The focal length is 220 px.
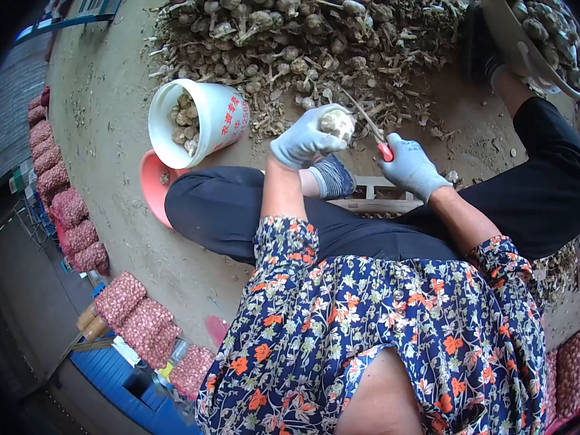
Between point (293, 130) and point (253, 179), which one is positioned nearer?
point (293, 130)

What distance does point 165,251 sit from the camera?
133.4cm

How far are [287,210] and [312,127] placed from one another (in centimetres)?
13.5

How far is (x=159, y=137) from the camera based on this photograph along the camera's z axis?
1.934ft

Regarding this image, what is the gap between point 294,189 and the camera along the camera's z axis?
36.0 cm

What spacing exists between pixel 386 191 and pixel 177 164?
0.616m

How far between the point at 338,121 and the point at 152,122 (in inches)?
22.64

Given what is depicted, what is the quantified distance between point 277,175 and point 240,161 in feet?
1.422

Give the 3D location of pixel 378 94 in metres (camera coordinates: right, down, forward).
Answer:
(0.222, -0.322, 0.482)

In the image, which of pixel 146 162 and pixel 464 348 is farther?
pixel 146 162

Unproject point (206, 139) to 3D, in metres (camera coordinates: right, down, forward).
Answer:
(-0.210, -0.195, 0.507)

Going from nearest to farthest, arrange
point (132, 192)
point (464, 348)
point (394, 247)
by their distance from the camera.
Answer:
point (464, 348)
point (394, 247)
point (132, 192)

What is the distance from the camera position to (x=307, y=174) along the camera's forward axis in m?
0.530

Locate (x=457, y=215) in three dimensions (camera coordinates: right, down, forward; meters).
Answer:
(0.237, -0.005, 0.251)

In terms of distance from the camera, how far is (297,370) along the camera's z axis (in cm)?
16.7

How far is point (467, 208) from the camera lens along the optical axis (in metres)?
0.246

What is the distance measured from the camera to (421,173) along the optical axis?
0.288 meters

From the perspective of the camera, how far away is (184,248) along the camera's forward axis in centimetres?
119.6

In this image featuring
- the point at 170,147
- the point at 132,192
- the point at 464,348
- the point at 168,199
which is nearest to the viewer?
the point at 464,348

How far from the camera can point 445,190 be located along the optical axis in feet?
0.877

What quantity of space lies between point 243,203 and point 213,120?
0.878 feet

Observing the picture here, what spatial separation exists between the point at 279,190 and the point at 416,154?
0.226m

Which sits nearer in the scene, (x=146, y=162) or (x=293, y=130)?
(x=293, y=130)
